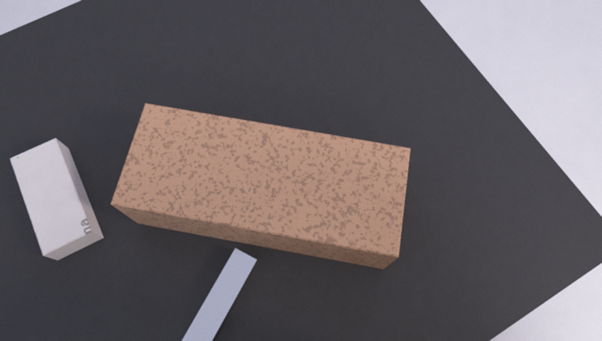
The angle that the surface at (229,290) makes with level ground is 0°.
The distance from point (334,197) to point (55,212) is 6.6 inches.
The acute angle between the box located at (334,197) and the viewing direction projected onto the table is 80°.
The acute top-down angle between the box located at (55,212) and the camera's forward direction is 29°.
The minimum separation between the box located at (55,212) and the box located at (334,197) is 0.9 inches.
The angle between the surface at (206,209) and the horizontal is 0°.
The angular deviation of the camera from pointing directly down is 20°.
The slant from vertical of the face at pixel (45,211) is 90°.
